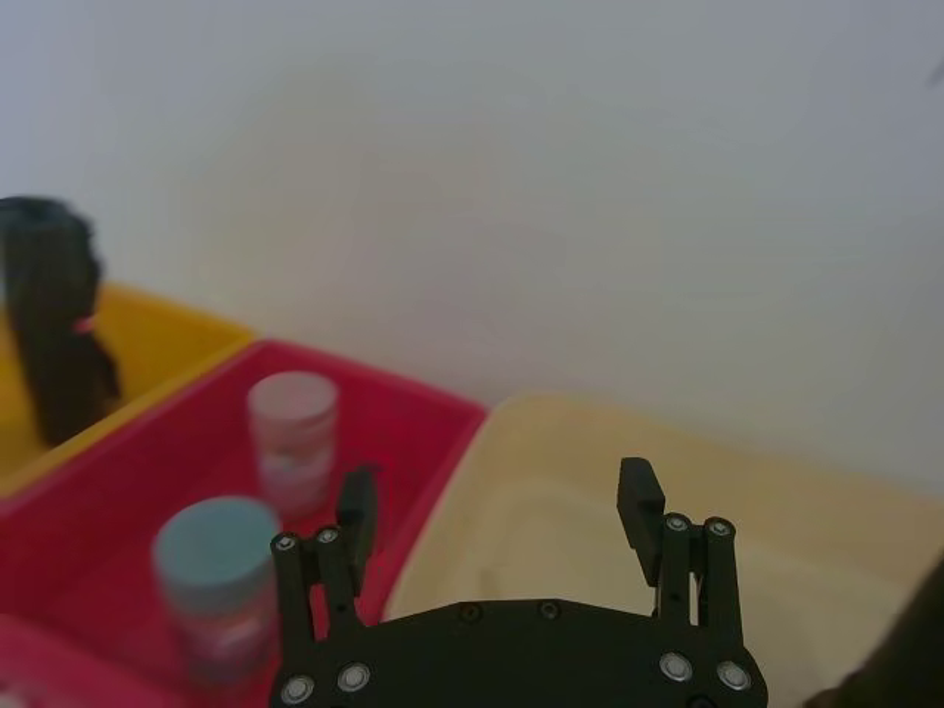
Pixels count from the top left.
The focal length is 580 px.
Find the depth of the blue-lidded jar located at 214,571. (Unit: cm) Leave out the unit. 23.3
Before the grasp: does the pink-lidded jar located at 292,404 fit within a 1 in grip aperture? No.
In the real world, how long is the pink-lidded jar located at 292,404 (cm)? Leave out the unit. 9.2
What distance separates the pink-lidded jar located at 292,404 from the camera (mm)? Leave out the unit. 338
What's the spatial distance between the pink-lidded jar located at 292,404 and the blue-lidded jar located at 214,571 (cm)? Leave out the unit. 12.0
